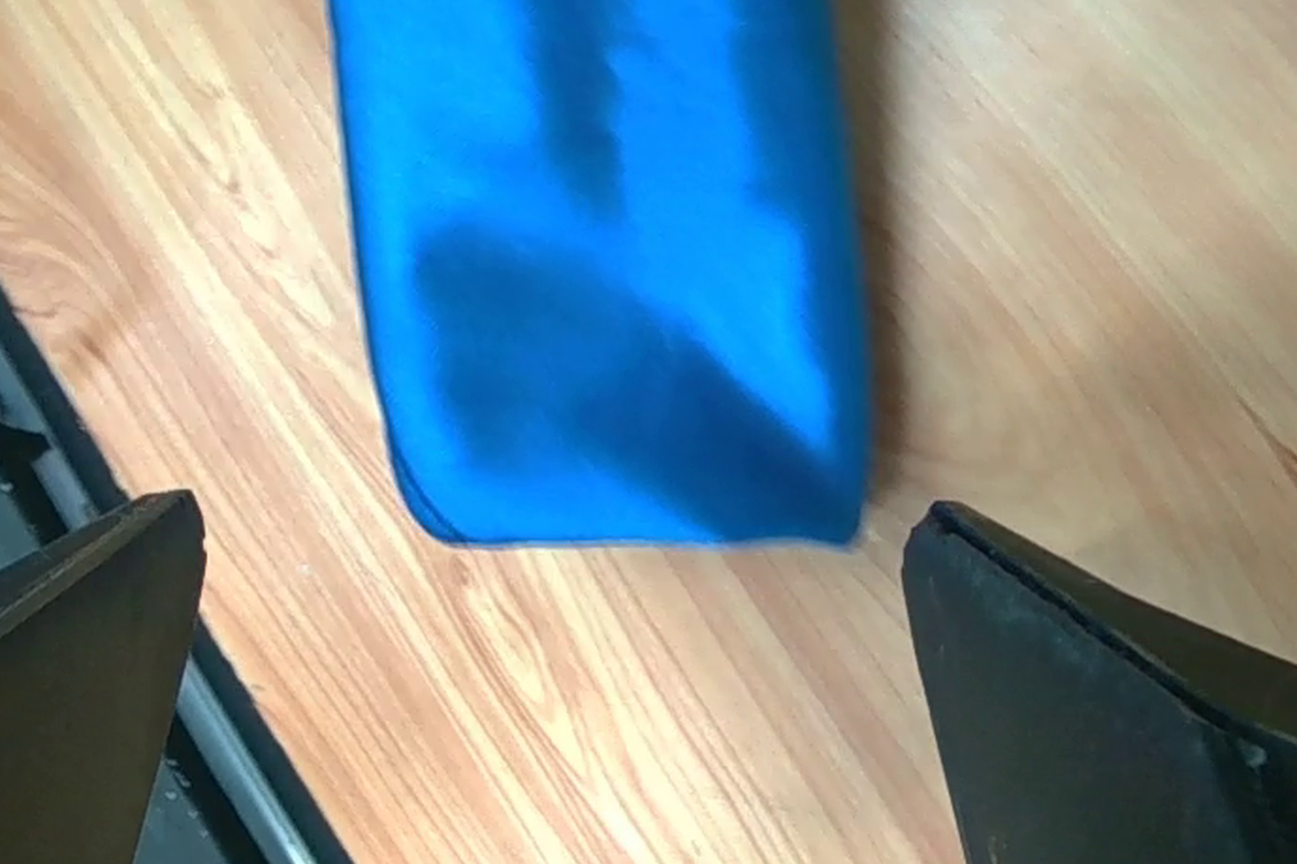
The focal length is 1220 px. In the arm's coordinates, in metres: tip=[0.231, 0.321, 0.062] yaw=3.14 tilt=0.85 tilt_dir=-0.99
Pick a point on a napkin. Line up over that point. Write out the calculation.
Napkin: at (593, 136)
Spot straight below the gripper: (638, 480)
Gap right in the image ≈ -0.005 m
Gap up in the image ≈ 0.047 m
Image right, in the arm's axes = (cos(yaw), sin(yaw)) = (cos(3.14), sin(3.14)) = (-1.000, 0.002)
Image up, in the arm's axes = (-sin(yaw), cos(yaw)) = (-0.002, -1.000)
Move = gap right × image right + gap up × image up = -0.005 × (-1.000, 0.002) + 0.047 × (-0.002, -1.000) = (0.005, -0.047) m
New position = tip + move = (0.231, 0.321) + (0.005, -0.047) = (0.236, 0.274) m
Distance to move = √(0.005² + (-0.047)²) = 0.047 m
Lined up before moving (within 0.02 m)? 0.047 ≥ 0.02, so no
